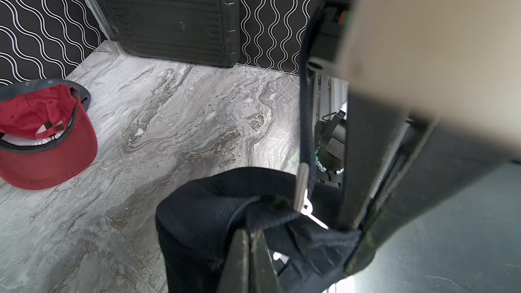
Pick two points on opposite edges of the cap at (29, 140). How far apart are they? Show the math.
Actual size ≈ 21.7 cm
Edge pixels: (12, 98), (48, 187)
Size in the image = √((48 - 12)² + (187 - 98)²) = 96 px
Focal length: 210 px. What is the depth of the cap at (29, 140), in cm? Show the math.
Depth = focal length × actual size / size in the image = 210 × 21.7 / 96 = 47.5 cm
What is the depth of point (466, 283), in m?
0.36
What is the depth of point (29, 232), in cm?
38.2
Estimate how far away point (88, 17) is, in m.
0.68
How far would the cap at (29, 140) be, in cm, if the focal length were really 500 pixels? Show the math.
Depth = focal length × actual size / size in the image = 500 × 21.7 / 96 = 113.0 cm
